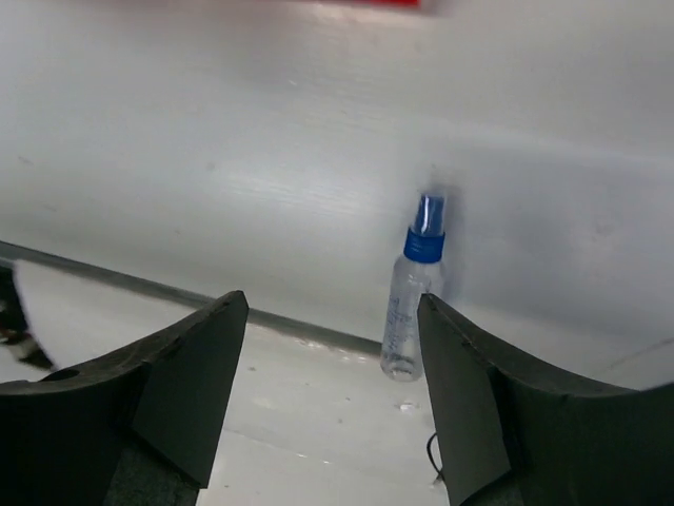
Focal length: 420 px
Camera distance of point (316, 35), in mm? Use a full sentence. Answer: The range from the camera to point (316, 35) is 223 mm.
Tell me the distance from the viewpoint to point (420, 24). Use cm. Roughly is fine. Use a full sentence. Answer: The range from the camera to point (420, 24) is 21 cm.
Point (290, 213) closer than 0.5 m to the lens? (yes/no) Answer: Yes.
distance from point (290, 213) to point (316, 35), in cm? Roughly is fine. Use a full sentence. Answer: As the crow flies, point (290, 213) to point (316, 35) is 11 cm.
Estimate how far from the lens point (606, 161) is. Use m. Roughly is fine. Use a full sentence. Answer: Along the camera's viewing axis, point (606, 161) is 0.21 m out.
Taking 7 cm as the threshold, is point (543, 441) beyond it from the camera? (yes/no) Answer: No.
